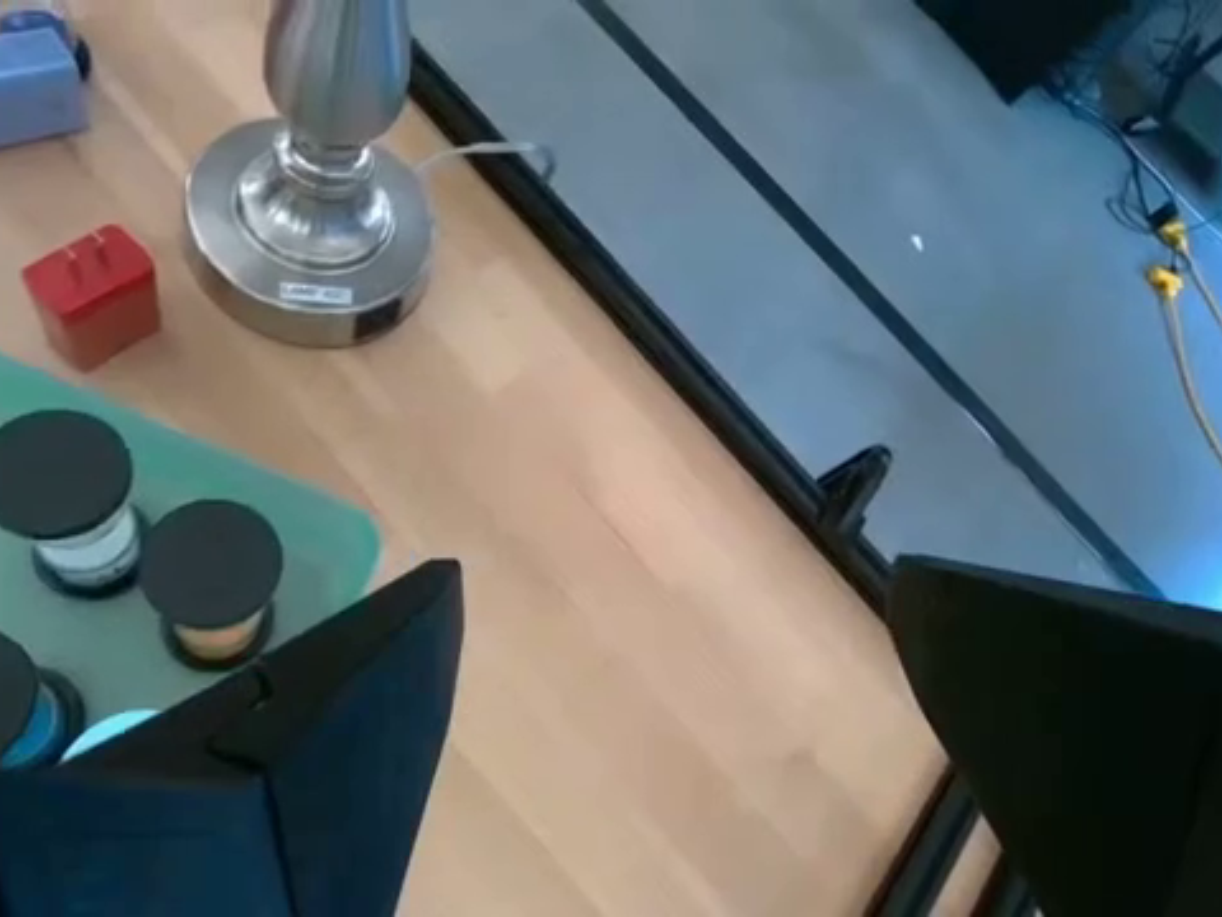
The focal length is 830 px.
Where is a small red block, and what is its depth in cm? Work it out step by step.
Location: (90, 291)
Opposite edges: (43, 325), (153, 267)
Size in the image = √((153 − 43)² + (325 − 267)²) = 124 px
Actual size ≈ 5.3 cm
Depth = focal length × actual size / size in the image = 830 × 5.3 / 124 = 35.5 cm
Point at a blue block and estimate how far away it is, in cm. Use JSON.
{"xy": [6, 92], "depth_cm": 39.0}
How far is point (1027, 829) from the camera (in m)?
0.080
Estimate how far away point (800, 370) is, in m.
1.771
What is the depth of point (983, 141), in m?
2.367
